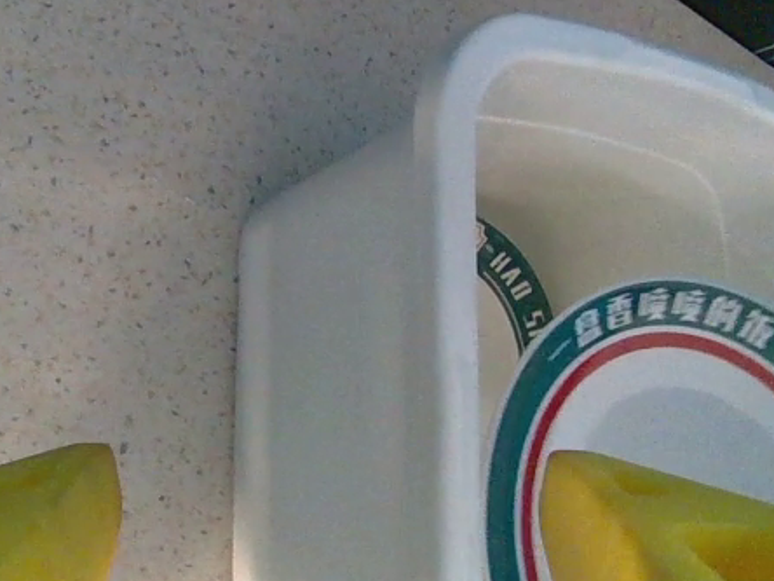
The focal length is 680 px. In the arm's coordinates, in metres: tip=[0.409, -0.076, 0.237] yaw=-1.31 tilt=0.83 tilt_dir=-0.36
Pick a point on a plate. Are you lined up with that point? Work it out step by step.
Plate: pixel (685, 377)
Spot straight below the gripper: (41, 394)
Gap right in the image: about 0.202 m
Gap up in the image: about 0.010 m
Image right, in the arm's axes = (cos(yaw), sin(yaw)) = (cos(-1.31), sin(-1.31)) = (0.258, -0.966)
Image up, in the arm's axes = (-sin(yaw), cos(yaw)) = (0.966, 0.258)
Move = gap right * image right + gap up * image up = 0.202 * (0.258, -0.966) + 0.010 * (0.966, 0.258) = (0.062, -0.193) m
Target = tip + move = (0.409, -0.076) + (0.062, -0.193) = (0.471, -0.269) m
Distance to move = sqrt(0.062^2 + (-0.193)^2) = 0.203 m
Lined up (within 0.02 m)? 0.203 >= 0.02, so no
